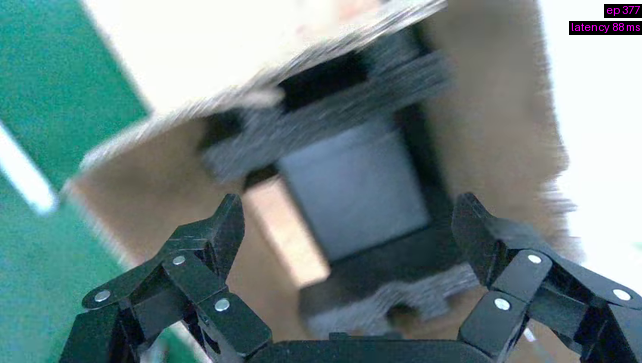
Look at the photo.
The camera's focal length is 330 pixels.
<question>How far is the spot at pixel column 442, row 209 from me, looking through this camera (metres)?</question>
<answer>approximately 0.491 m</answer>
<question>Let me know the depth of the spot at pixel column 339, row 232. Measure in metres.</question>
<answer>approximately 0.507 m</answer>
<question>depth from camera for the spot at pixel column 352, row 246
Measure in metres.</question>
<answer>approximately 0.520 m</answer>
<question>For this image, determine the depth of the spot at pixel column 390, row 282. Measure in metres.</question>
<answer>approximately 0.433 m</answer>
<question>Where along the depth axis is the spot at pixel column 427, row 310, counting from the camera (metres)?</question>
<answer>approximately 0.436 m</answer>
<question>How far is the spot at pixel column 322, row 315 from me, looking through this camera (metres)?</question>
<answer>approximately 0.448 m</answer>
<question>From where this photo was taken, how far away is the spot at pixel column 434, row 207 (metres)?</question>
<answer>approximately 0.496 m</answer>
